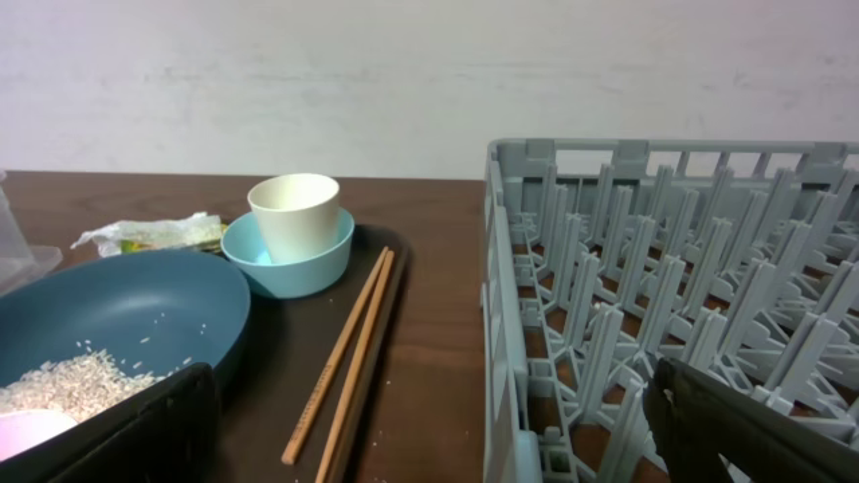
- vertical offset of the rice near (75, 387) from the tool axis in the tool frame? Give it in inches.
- Down 5.7 in
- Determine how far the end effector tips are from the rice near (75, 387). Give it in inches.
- 12.7 in
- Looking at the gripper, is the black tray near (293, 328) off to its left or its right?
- Left
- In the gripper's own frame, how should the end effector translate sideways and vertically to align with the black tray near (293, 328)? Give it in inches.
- Left 4.3 in; down 5.6 in
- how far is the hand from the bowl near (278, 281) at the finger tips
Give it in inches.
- 11.8 in
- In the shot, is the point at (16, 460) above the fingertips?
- No
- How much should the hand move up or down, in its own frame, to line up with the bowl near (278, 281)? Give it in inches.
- Down 4.4 in
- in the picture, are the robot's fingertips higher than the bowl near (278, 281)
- No
